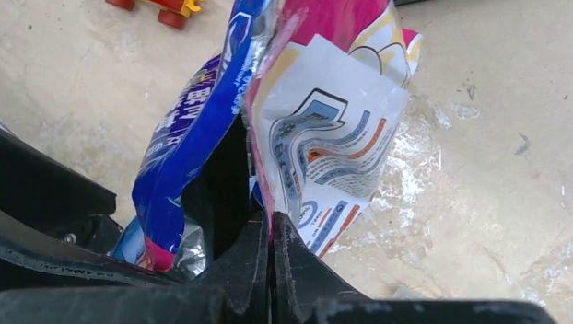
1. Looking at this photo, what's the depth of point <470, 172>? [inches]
15.4 inches.
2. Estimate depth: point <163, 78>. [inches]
17.2 inches.
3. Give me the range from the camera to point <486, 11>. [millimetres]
380 millimetres.
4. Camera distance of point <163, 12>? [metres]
0.408 metres.
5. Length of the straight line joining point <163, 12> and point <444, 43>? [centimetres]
28.0 centimetres.
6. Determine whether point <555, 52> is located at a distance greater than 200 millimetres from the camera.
Yes.
